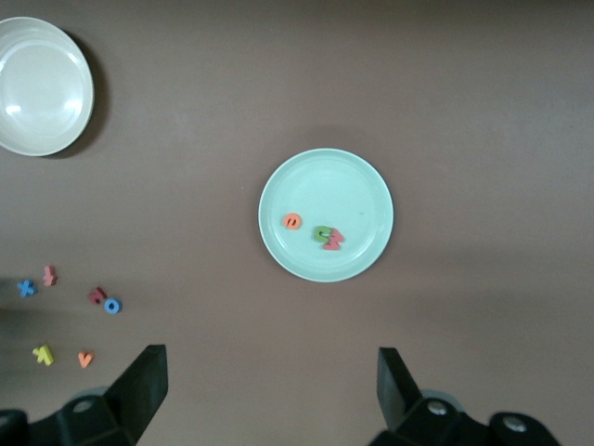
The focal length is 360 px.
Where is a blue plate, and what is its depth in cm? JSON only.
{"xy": [329, 186], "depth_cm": 54.4}
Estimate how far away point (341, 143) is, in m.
0.540
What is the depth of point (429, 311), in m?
0.566
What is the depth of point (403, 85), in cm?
52.1
